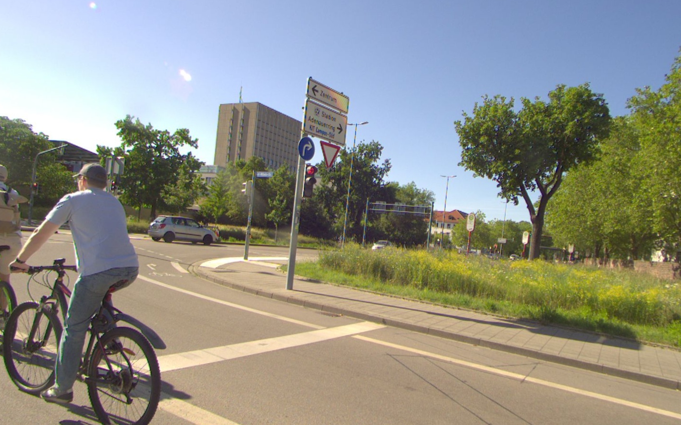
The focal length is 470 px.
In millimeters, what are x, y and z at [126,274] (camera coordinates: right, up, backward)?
(-1496, -420, -3271)

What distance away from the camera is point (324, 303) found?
10.6 m

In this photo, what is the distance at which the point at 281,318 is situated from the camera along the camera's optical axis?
876cm

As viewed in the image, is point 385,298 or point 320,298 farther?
point 385,298

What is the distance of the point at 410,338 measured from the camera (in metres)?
8.40

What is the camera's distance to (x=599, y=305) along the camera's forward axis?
11659 mm

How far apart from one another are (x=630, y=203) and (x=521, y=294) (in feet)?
119

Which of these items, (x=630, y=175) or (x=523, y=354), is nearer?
(x=523, y=354)

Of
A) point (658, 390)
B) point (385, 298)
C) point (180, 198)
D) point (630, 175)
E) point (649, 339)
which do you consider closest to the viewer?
point (658, 390)

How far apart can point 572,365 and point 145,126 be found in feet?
172

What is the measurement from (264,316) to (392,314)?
2.89m

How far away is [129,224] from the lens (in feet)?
11.5

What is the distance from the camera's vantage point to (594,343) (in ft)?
30.0

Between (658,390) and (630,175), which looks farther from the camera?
(630,175)

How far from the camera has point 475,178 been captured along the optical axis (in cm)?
2873

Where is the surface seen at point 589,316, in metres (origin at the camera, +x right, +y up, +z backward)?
(5.89, -2.38, -10.98)

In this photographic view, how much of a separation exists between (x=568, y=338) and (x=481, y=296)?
3.76m

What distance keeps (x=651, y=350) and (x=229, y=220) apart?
71.0 metres

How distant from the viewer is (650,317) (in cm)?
1119

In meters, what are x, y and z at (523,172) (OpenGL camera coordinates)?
(9.59, 2.00, -24.86)

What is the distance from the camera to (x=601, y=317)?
1100 cm

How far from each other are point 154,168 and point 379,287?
143ft

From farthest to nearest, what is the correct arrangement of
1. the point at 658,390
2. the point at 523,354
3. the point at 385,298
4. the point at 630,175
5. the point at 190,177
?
the point at 190,177, the point at 630,175, the point at 385,298, the point at 523,354, the point at 658,390
